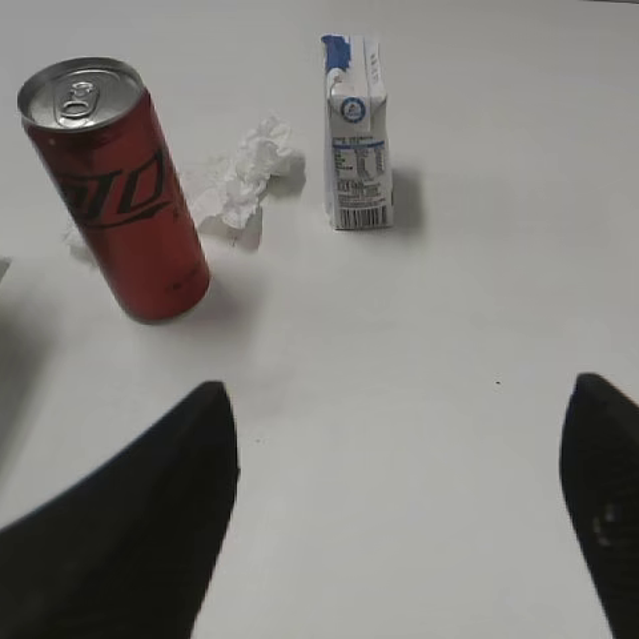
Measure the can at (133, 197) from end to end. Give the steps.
Physical span ≈ 14.3 cm
Edges: (61, 63), (192, 307)
Span in the image = √((192 − 61)² + (307 − 63)²) = 277 px
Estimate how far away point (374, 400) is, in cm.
35.2
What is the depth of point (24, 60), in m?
0.54
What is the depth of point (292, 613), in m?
0.29
